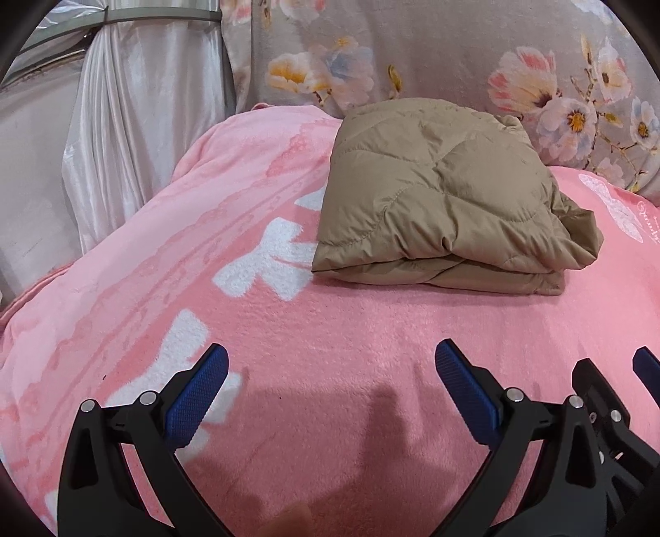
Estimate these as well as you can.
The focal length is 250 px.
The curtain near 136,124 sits 32.5 cm from the camera.
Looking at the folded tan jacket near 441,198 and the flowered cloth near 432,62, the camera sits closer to the folded tan jacket.
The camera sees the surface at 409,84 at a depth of 45.1 cm.
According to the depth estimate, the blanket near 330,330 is 16.9 cm from the camera.
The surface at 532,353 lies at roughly 12.9 cm from the camera.
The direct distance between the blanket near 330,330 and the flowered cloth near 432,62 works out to 57.2 cm.
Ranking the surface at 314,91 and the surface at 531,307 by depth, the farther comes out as the surface at 314,91.
